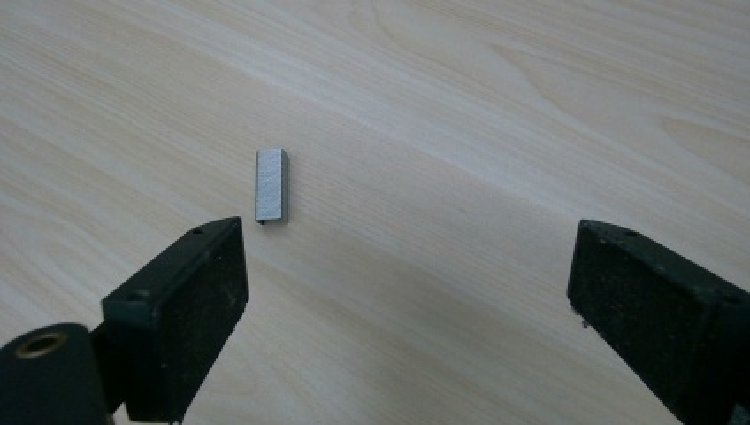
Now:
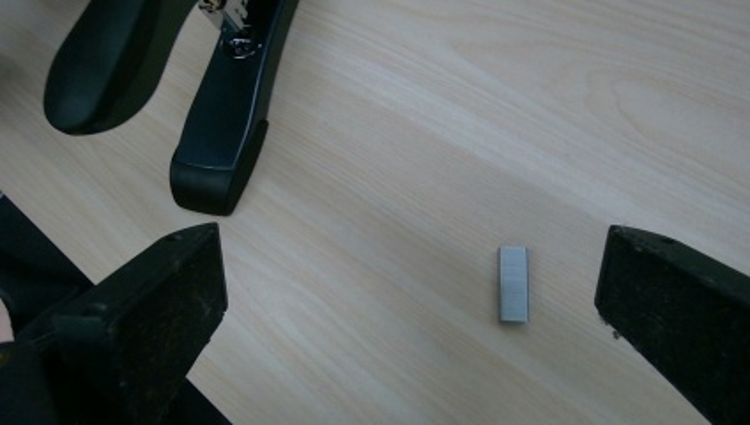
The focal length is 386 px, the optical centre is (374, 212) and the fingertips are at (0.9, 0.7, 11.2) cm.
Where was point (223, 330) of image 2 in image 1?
out of view
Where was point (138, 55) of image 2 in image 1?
out of view
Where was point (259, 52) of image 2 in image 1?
out of view
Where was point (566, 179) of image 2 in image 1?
[330, 88]
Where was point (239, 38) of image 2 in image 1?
out of view
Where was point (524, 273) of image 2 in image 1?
[279, 174]
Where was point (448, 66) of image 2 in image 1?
out of view
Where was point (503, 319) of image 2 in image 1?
[258, 219]
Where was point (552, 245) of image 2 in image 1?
[316, 149]
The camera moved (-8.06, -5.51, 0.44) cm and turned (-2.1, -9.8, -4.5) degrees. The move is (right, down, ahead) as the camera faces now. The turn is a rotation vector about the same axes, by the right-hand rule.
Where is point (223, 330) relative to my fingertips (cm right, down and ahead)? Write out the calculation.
Same point in image 1: out of view, so can't triangulate
Estimated depth ≈ 21.4 cm
Right of the camera = (x − centre x) × depth / focal length = (223 − 374) × 21.4 / 386 = -8.4 cm
Down from the camera = (y − centre y) × depth / focal length = (330 − 212) × 21.4 / 386 = 6.5 cm
Offset = (right, down, depth) − fingertips = (-8.4, 6.5, 21.4) − (0.9, 0.7, 11.2) = (-9.3, 5.8, 10.2) cm
Would the fingertips close on that exact spot? no
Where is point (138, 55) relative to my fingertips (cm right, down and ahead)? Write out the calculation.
Same point in image 1: out of view, so can't triangulate
Estimated depth ≈ 13.1 cm
Right of the camera = (x − centre x) × depth / focal length = (138 − 374) × 13.1 / 386 = -8.0 cm
Down from the camera = (y − centre y) × depth / focal length = (55 − 212) × 13.1 / 386 = -5.3 cm
Offset = (right, down, depth) − fingertips = (-8.0, -5.3, 13.1) − (0.9, 0.7, 11.2) = (-8.9, -6.0, 1.9) cm
Would the fingertips close on that exact spot? no
